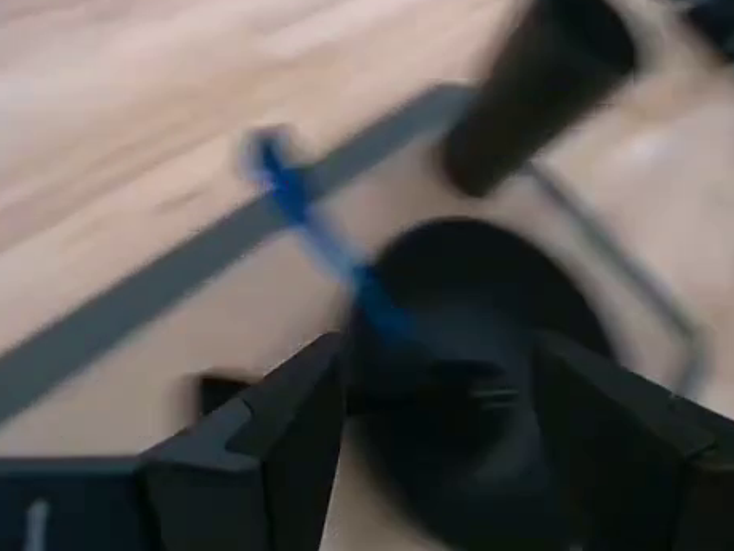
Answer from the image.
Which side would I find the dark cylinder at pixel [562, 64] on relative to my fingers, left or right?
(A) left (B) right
B

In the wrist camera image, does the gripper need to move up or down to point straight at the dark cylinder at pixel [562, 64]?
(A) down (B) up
B

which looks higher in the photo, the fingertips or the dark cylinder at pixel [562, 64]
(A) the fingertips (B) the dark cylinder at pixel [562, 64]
B

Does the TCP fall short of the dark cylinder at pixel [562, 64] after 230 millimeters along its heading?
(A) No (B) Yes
A

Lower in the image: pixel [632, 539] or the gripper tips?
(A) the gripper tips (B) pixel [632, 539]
B

